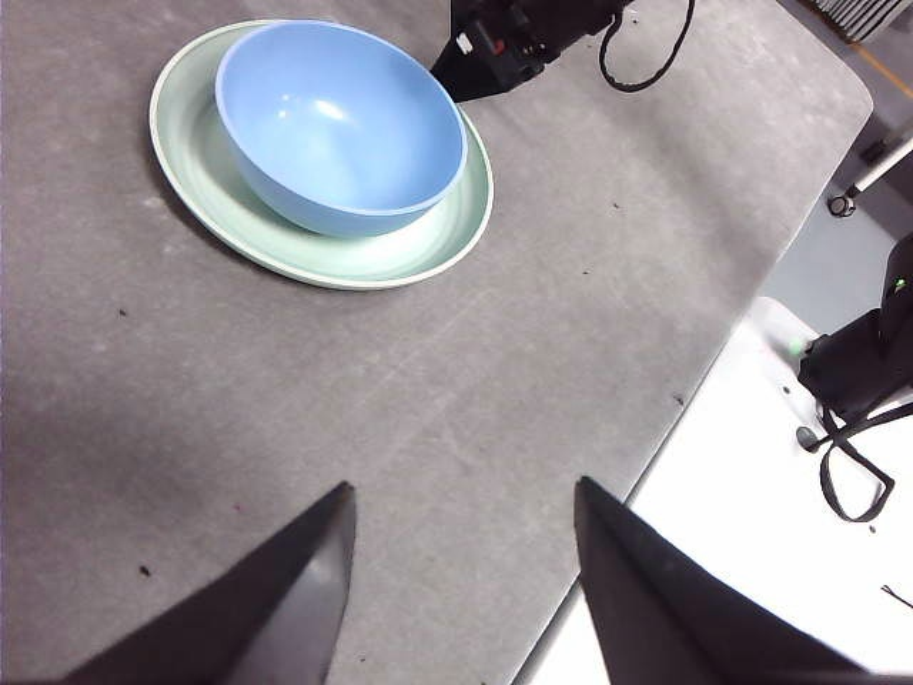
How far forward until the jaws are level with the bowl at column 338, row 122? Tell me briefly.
I'd say 0.340 m.
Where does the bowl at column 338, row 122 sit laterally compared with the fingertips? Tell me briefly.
Looks like 0.084 m left.
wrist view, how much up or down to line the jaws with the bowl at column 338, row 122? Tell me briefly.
Nudge it 0.058 m up.
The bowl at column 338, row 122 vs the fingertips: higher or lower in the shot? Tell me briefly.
In the shot, the bowl at column 338, row 122 appears higher than the fingertips.
